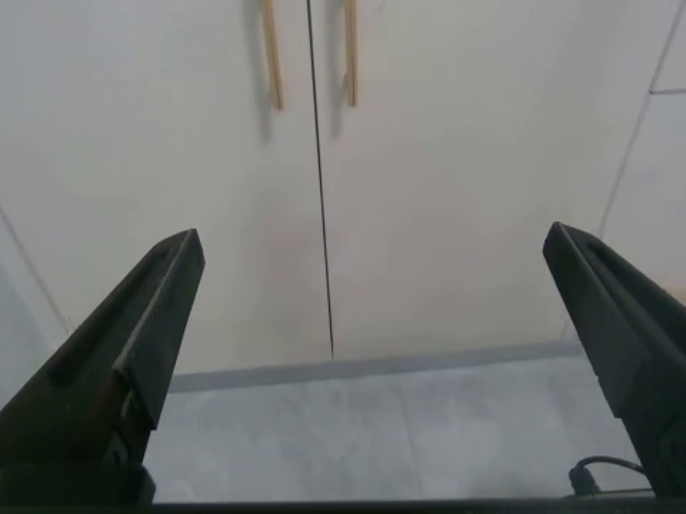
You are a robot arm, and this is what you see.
The front-to-back separation from the cabinet doors at pixel x=459, y=170 back to the floor at pixel x=358, y=427 is 9 inches.
Weighing the point at x=468, y=261 against the point at x=425, y=384 for camera distance, the nearer is the point at x=468, y=261.
In the comparison between the point at x=596, y=156 and the point at x=77, y=22, the closer to the camera is the point at x=77, y=22.
Judging by eye, the point at x=223, y=127 is 21 inches from the camera.
Judging by eye, the point at x=275, y=387 is 36 inches from the camera.
The point at x=326, y=356 lies at roughly 33 inches from the camera.
